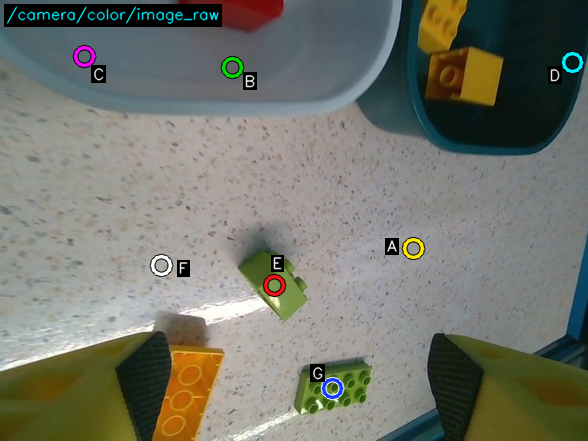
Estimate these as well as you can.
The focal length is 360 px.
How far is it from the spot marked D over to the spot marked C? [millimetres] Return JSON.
{"value_mm": 297}

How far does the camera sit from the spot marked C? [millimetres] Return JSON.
{"value_mm": 160}

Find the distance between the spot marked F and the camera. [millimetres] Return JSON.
{"value_mm": 200}

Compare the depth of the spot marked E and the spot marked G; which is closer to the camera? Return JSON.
{"value": "spot marked E"}

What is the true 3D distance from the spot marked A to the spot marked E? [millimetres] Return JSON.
{"value_mm": 148}

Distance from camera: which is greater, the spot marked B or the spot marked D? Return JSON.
{"value": "spot marked D"}

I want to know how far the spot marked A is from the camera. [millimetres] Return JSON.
{"value_mm": 299}

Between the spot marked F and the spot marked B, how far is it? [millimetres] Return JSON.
{"value_mm": 117}

